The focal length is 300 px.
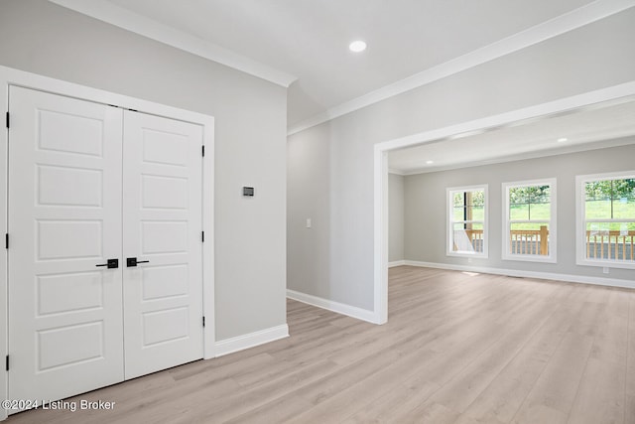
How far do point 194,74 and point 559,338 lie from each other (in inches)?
185

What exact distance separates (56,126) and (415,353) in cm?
355

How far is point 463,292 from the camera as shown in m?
5.52

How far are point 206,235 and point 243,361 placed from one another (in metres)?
1.21

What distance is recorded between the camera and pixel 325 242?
4.55 metres

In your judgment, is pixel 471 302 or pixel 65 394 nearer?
pixel 65 394

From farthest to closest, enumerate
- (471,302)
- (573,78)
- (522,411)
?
(471,302), (573,78), (522,411)

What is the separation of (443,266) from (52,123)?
848 centimetres

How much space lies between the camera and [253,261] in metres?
3.19

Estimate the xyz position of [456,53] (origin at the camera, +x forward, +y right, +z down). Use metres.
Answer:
(2.99, 1.38, -1.57)

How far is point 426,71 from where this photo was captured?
3338 mm

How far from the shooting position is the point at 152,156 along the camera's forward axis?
2578 mm

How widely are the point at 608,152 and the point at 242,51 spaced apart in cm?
725

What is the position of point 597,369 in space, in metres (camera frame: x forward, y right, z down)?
(2.62, 2.42, 1.36)

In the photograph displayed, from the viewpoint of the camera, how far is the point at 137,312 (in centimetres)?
248

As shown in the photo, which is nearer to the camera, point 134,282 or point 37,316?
point 37,316

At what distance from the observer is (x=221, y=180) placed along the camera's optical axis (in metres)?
2.98

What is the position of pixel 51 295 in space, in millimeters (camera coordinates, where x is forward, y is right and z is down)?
(2139, -1879, 588)

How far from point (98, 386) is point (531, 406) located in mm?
3144

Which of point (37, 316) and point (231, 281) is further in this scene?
point (231, 281)

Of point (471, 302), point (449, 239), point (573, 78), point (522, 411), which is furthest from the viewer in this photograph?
point (449, 239)

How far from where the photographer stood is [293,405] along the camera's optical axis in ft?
6.92

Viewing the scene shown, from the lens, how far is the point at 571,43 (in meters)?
2.46
